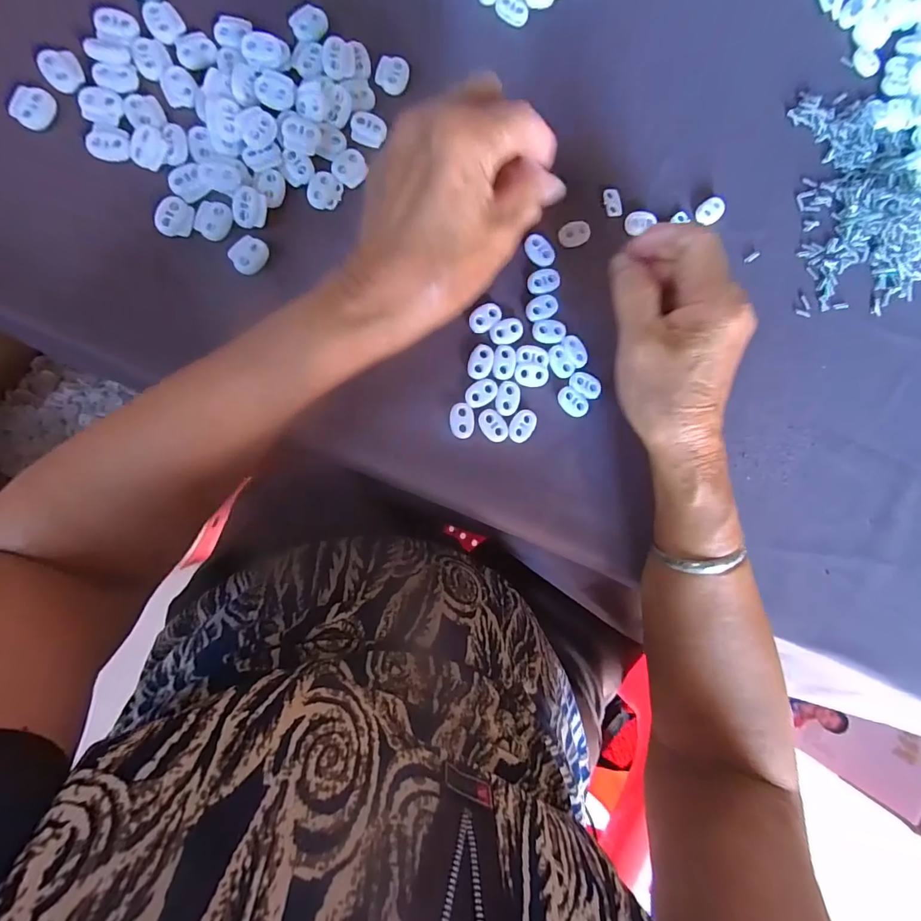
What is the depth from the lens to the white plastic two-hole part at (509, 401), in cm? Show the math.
Edge pixels: (508, 380), (508, 416)
True size across the line of sight ≈ 2.3 cm
Size in the image = 416 - 380 = 36 px
Focal length ≈ 460 px
Depth = focal length * true size / size in the image = 460 * 2.3 / 36 = 29.4 cm
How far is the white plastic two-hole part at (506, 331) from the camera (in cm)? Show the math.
Edge pixels: (489, 331), (523, 331)
True size across the line of sight ≈ 2.2 cm
Size in the image = 523 - 489 = 34 px
Depth = focal length * true size / size in the image = 460 * 2.2 / 34 = 29.8 cm
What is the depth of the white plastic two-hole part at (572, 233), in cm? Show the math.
Edge pixels: (557, 234), (591, 234)
True size across the line of sight ≈ 2.3 cm
Size in the image = 591 - 557 = 34 px
Depth = focal length * true size / size in the image = 460 * 2.3 / 34 = 31.1 cm
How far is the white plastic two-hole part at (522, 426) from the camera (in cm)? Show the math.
Edge pixels: (523, 409), (523, 442)
True size across the line of sight ≈ 2.2 cm
Size in the image = 442 - 409 = 33 px
Depth = focal length * true size / size in the image = 460 * 2.2 / 33 = 30.7 cm
